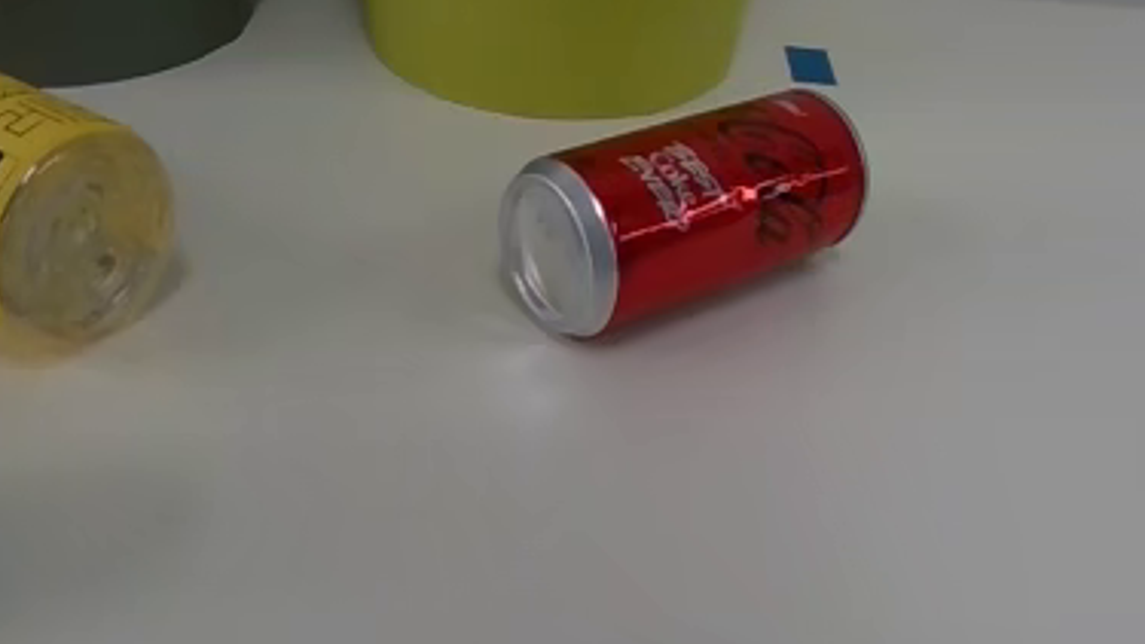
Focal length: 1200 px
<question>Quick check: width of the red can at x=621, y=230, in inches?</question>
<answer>Roughly 2.0 in.</answer>
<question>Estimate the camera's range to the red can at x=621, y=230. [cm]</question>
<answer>About 32.0 cm.</answer>
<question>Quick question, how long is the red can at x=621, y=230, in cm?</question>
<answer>Maybe 11.4 cm.</answer>
